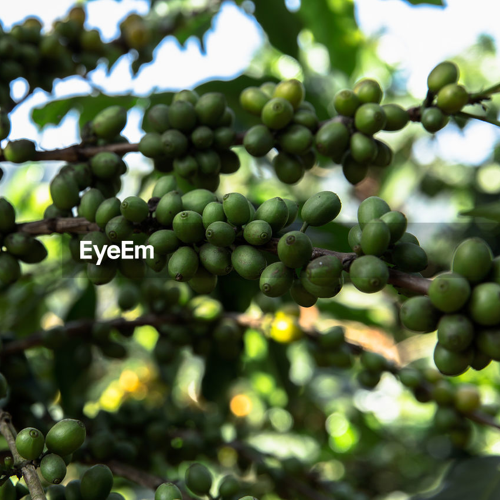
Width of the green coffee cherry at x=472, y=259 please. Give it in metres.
My estimate is 0.013 metres.
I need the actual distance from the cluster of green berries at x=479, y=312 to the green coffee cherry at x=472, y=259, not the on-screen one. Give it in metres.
My estimate is 0.018 metres.
